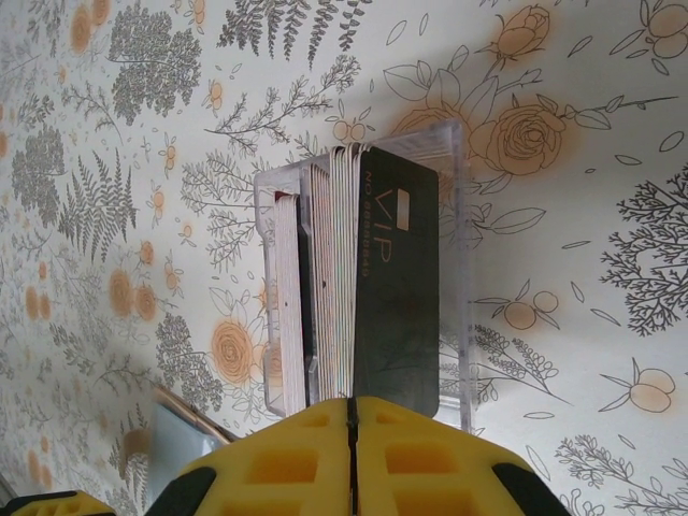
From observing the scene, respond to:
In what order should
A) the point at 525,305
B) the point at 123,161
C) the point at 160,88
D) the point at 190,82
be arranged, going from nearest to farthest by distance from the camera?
the point at 525,305, the point at 190,82, the point at 160,88, the point at 123,161

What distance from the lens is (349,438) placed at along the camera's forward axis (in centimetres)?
7.1

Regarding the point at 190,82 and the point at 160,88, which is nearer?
the point at 190,82

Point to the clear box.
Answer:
(462, 215)

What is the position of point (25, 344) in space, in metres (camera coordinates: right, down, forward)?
(-0.387, 0.104, 0.499)

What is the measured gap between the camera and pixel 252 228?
0.818 ft

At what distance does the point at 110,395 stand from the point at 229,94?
28.8cm

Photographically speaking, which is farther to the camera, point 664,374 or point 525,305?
point 525,305

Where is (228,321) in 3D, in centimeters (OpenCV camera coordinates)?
(-7.6, 4.1, 26.7)

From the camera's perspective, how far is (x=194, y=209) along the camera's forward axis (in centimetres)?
28.3

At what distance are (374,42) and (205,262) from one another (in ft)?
0.56

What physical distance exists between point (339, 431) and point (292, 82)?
0.20 meters

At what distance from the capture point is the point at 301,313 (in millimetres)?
148

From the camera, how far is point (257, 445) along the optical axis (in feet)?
0.23

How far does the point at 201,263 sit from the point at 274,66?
0.440ft

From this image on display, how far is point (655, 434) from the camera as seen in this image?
0.14 metres

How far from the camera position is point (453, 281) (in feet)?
0.57

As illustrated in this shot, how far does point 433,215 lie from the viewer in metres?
0.15
